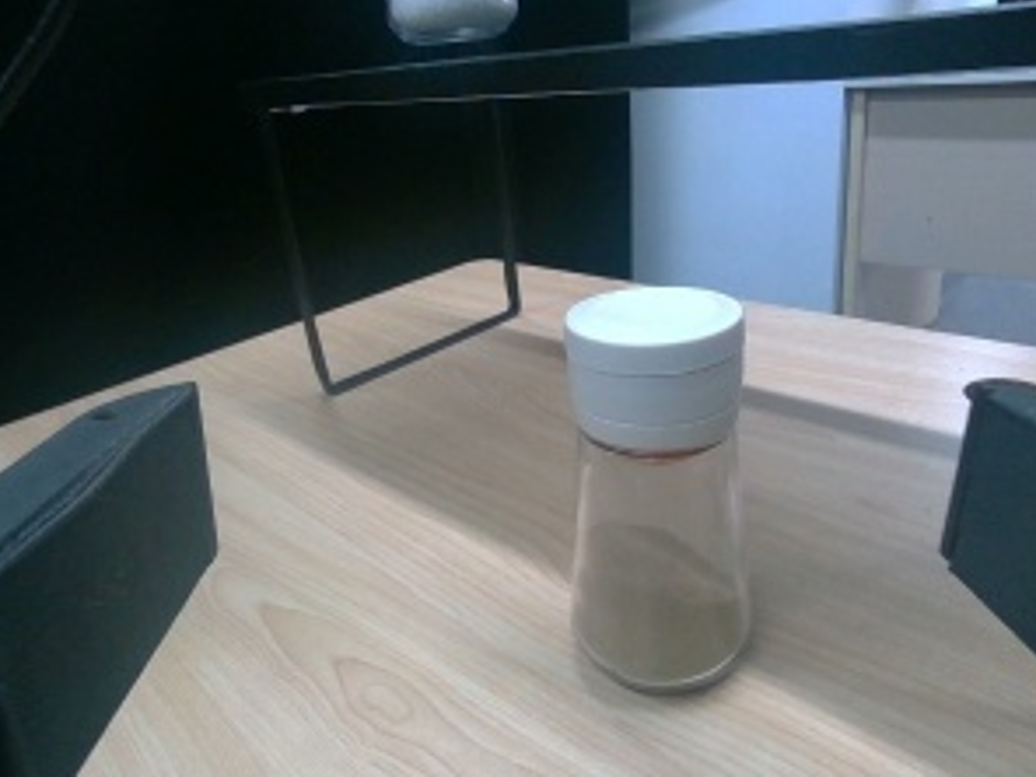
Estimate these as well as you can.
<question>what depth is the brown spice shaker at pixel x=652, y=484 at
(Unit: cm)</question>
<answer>28.9 centimetres</answer>
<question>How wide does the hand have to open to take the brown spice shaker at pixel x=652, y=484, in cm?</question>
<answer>6.5 centimetres</answer>
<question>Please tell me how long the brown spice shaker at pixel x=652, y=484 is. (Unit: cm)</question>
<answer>16.6 centimetres</answer>
